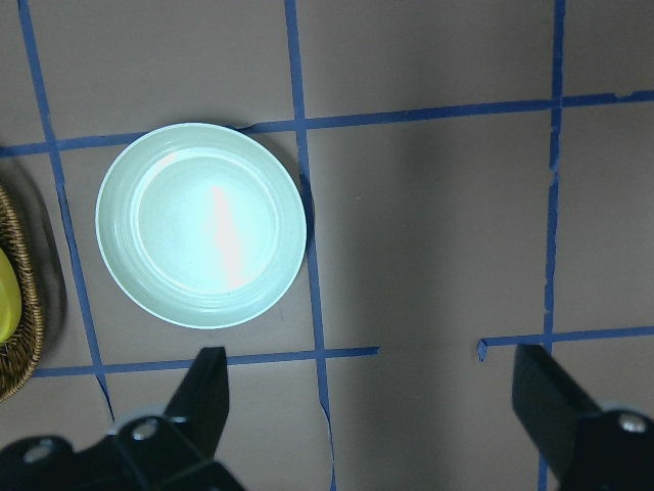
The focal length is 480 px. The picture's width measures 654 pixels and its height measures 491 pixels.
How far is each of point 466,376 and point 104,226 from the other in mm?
398

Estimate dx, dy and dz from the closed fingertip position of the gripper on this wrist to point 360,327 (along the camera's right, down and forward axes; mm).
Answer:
(14, 49, 340)

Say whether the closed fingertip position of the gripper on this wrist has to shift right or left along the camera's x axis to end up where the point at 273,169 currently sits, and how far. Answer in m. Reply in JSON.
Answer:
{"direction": "left", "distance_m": 0.069}

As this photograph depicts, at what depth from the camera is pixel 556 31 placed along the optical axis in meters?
0.432

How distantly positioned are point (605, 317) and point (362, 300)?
25.4 centimetres

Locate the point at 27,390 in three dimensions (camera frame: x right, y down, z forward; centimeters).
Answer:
(-33.8, 16.0, 52.0)

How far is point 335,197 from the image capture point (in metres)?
0.468

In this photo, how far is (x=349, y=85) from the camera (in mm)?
444

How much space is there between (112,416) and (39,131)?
31.0 cm

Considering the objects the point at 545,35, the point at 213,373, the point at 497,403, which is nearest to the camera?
the point at 213,373

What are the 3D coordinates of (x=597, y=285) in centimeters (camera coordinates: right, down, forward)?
(26.7, 4.3, 48.7)

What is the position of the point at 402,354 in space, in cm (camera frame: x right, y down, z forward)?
(7.0, 11.7, 50.6)

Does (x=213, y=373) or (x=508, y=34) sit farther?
(x=508, y=34)

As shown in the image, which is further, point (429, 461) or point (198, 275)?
point (429, 461)

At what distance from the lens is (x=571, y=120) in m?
0.450

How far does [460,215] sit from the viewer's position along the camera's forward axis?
47.1 centimetres

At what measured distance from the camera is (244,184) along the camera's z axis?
45.8 cm

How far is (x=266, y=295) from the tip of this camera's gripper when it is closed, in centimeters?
32.6

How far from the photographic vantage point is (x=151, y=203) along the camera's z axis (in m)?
0.463

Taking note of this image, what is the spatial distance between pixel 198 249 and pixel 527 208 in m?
0.327

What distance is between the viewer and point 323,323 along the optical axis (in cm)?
49.9

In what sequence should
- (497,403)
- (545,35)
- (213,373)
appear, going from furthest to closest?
(497,403), (545,35), (213,373)

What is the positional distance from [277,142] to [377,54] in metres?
0.123

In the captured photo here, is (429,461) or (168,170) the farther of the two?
(429,461)

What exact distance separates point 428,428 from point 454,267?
18.5cm

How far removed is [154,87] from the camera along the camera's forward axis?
0.445m

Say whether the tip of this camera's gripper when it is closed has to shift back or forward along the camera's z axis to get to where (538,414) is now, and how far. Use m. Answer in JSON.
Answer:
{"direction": "back", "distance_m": 0.031}
